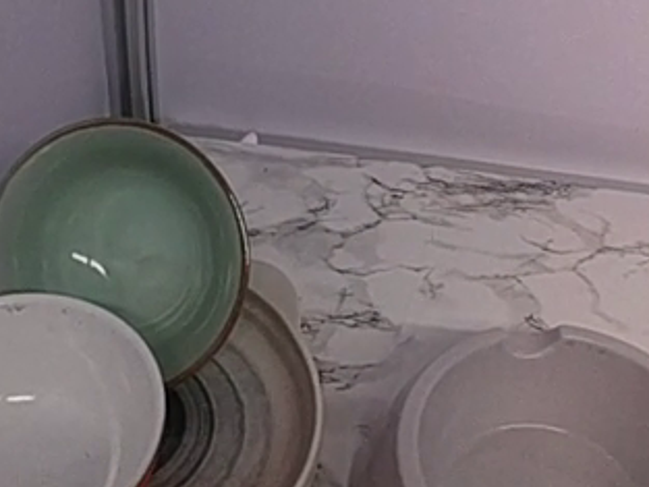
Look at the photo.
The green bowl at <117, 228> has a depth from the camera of 0.314 meters.
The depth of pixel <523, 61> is 0.475 meters.
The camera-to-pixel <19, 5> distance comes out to 0.361 meters.
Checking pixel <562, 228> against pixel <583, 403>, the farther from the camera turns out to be pixel <562, 228>.
